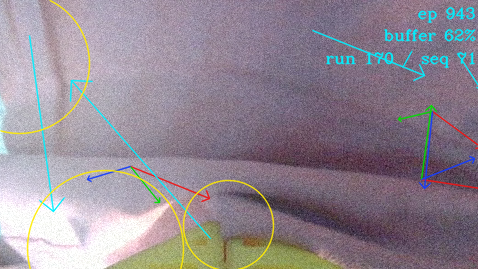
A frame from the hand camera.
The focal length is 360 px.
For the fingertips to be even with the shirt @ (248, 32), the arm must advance 2.0 inches.
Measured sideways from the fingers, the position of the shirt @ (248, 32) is 0.3 inches to the right.
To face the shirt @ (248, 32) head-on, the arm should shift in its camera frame up.
